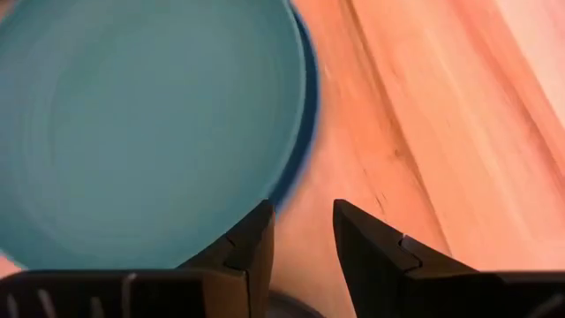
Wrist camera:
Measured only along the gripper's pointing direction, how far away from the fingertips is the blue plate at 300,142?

8.9 cm

